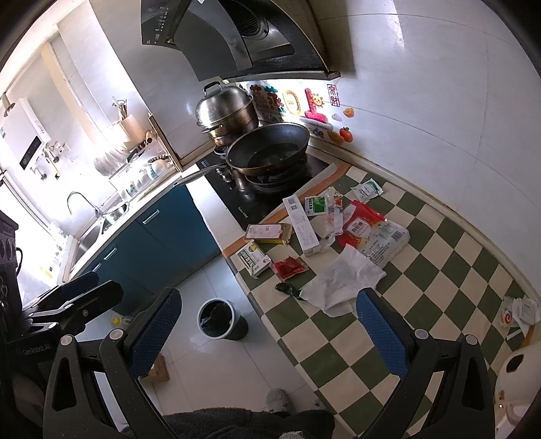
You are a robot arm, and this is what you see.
[request] Estimate the distance between the camera and the surface at (268, 255). Use mm. Format: JSON
[reply] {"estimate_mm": 594}
[request] How far off is the surface at (398, 157) from whoever took this picture? Use mm. Format: JSON
[reply] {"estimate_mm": 511}
[request] Tell me if the surface at (329, 61) is nearer to the camera than 300 millimetres. Format: JSON
[reply] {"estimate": false}
[request] I want to know how far the surface at (329, 61) is from the surface at (308, 103). Use mm. Format: JSON
[reply] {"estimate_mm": 257}
[request] The surface at (368, 114): less than 1100 millimetres from camera? Format: JSON
[reply] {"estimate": true}
[request] What's the z-distance of the surface at (308, 103) from the camera? Use mm. Format: JSON
[reply] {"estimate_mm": 686}
[request] What's the depth to the surface at (419, 129)? Use mm. Format: JSON
[reply] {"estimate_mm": 379}
